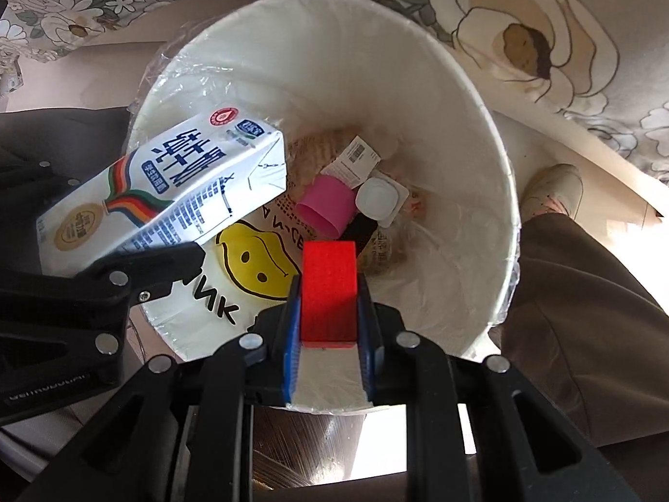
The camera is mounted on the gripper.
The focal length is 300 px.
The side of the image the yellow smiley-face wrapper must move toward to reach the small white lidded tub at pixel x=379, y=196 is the right.
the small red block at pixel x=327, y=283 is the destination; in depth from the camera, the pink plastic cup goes closer
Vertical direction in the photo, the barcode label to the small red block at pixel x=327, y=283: down.
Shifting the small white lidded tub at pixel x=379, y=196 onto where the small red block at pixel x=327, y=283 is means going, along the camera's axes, 0.06 m left, 0.04 m down and 0.23 m back.
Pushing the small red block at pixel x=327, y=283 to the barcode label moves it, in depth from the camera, farther
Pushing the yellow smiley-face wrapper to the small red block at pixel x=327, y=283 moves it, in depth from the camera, closer
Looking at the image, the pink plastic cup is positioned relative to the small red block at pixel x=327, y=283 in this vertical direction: up.
